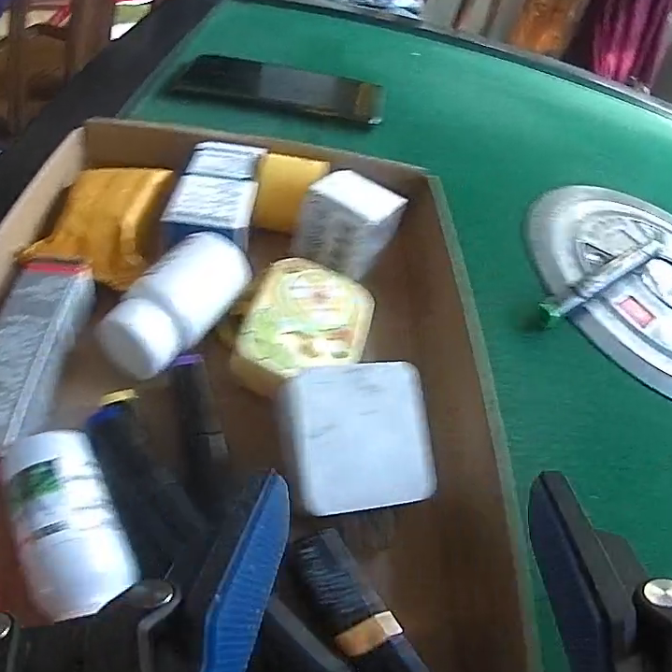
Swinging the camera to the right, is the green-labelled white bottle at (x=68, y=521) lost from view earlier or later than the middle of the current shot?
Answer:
Earlier.
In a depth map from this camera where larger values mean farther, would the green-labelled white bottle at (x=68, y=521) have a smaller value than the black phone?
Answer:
Yes.
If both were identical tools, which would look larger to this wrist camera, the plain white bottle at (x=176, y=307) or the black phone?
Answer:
The plain white bottle.
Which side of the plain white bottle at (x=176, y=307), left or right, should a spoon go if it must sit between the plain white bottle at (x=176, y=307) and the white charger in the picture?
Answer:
Right.
